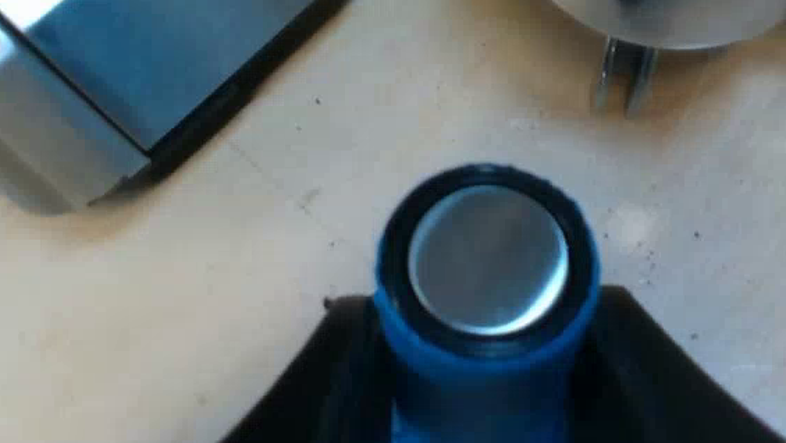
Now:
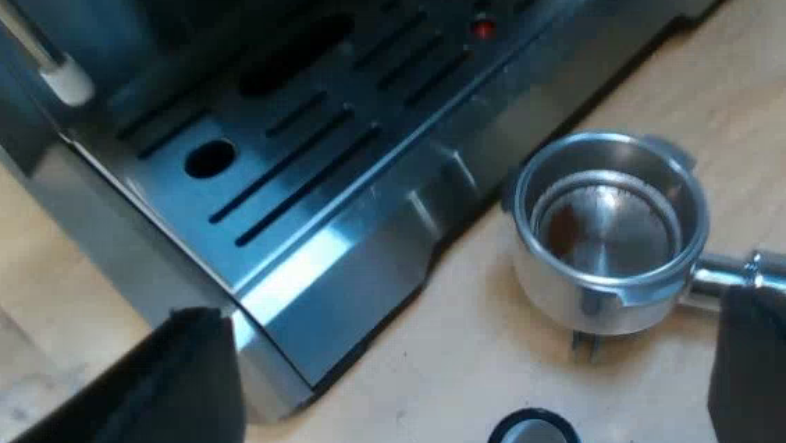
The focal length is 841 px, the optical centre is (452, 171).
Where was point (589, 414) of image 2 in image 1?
[620, 195]
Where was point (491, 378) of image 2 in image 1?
[460, 139]
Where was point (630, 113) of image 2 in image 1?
out of view
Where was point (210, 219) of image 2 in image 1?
out of view
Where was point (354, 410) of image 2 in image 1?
[231, 191]
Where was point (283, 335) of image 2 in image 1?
[74, 51]
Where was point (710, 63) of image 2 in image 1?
out of view
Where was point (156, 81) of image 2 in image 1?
out of view
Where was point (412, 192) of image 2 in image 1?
out of view
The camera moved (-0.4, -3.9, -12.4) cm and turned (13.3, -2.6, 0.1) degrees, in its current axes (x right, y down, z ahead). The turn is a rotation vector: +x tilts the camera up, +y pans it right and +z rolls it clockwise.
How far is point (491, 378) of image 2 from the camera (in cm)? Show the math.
Match in image 1: (460, 139)
Lens distortion: small
Without the rotation = (460, 139) rotated by (-13.3, 2.6, -0.1) degrees = (499, 336)
Disparity in y = 336 − 378 = -42 px
Pixels from centre = 336 − 171 = 165 px
Depth = (focal length × move down − pixels from centre × move ahead) / disparity = (841 × (-3.9) − 165 × (-12.4)) / (-42) = (-3279.9 − (-2046)) / (-42) = -1233.9 / (-42) = 29.4 cm
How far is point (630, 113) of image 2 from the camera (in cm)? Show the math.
Match in image 1: out of view, so can't triangulate
Estimated depth ≈ 36.7 cm
